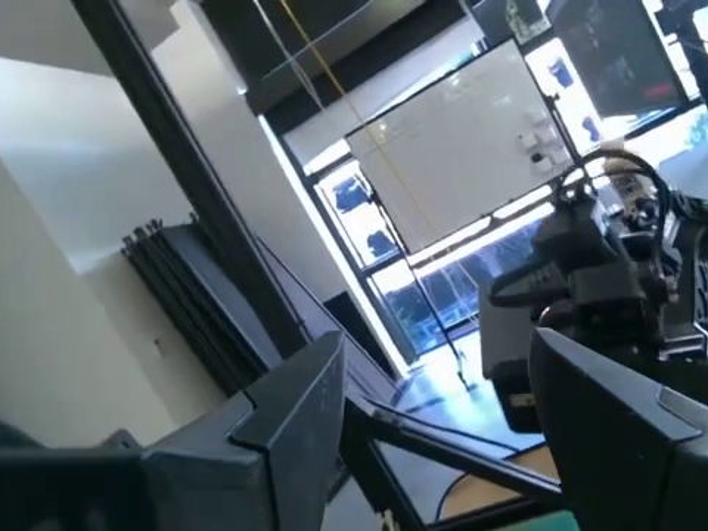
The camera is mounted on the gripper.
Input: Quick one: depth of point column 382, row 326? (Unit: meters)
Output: 3.66 m.
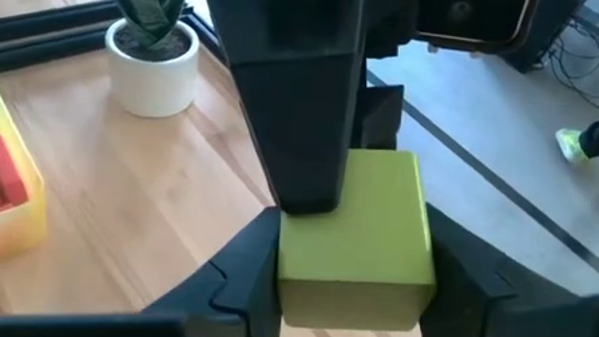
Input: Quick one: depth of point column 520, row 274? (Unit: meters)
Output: 0.07 m.
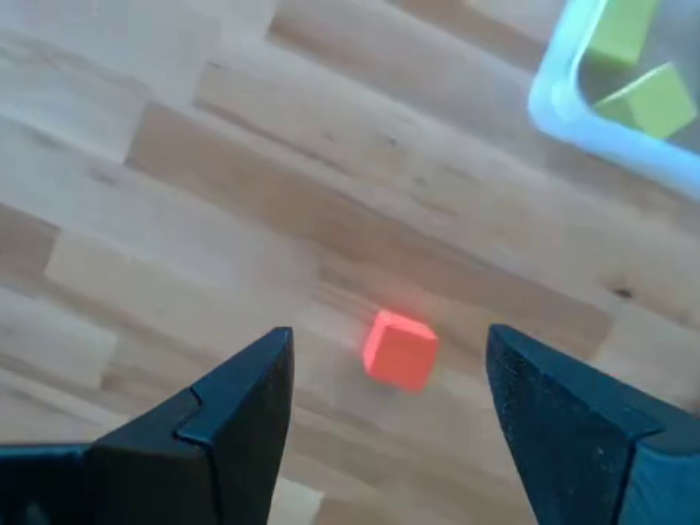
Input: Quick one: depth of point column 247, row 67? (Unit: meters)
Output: 0.25 m.
